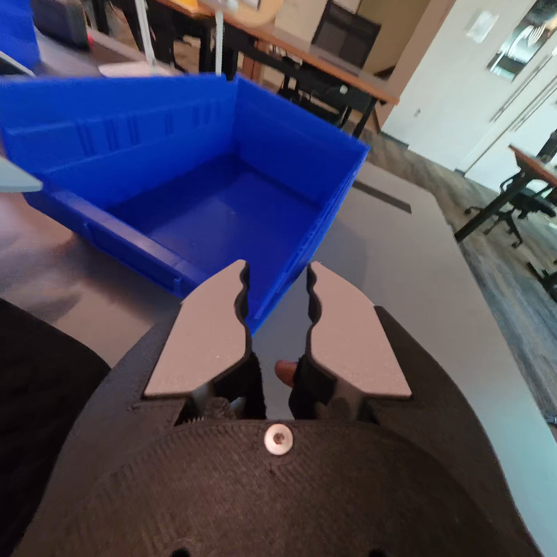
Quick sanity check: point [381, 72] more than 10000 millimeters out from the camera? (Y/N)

N

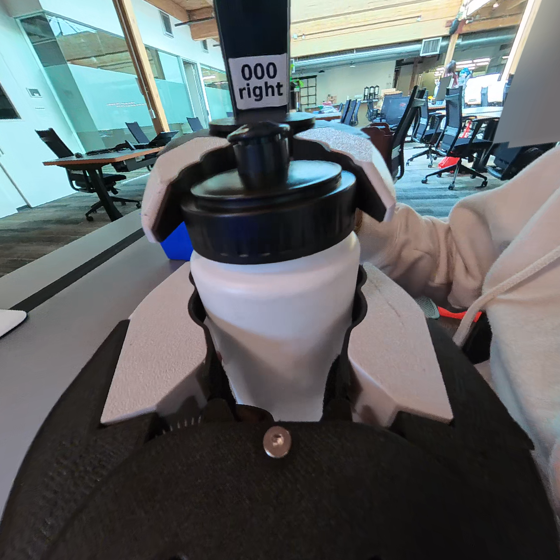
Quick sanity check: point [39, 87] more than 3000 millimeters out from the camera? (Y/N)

Y

